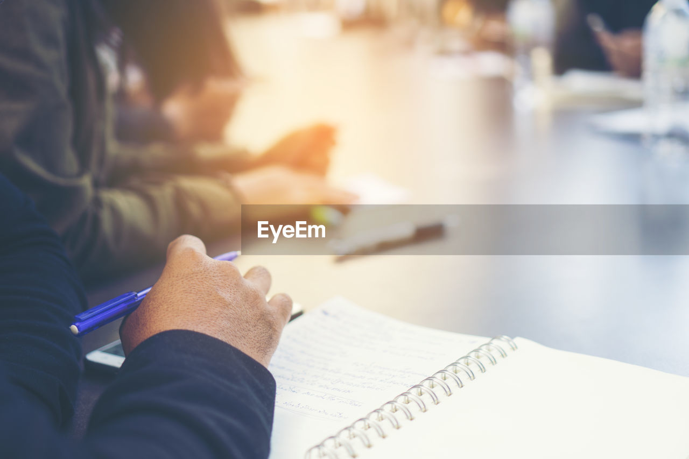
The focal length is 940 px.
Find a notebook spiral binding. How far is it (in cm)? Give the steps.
Location: (412, 397)
Edge pixels: (307, 458), (511, 340)
Apparent span = √((511 − 307)² + (458 − 340)²) = 236 px
Physical span ≈ 12.1 cm
Distance = focal length × physical span ÷ apparent span = 940 × 12.1 ÷ 236 = 48.2 cm
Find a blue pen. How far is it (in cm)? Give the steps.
Location: (118, 306)
Edge pixels: (69, 329), (238, 252)
Apparent span = √((238 − 69)² + (329 − 252)²) = 186 px
Physical span ≈ 10.2 cm
Distance = focal length × physical span ÷ apparent span = 940 × 10.2 ÷ 186 = 51.5 cm
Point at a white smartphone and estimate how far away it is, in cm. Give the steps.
Location: (115, 350)
Edge pixels: (86, 362), (302, 309)
Apparent span = √((302 − 86)² + (362 − 309)²) = 222 px
Physical span ≈ 13.4 cm
Distance = focal length × physical span ÷ apparent span = 940 × 13.4 ÷ 222 = 56.7 cm
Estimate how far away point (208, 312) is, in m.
0.494
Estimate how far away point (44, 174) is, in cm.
72.1
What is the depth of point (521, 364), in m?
0.519
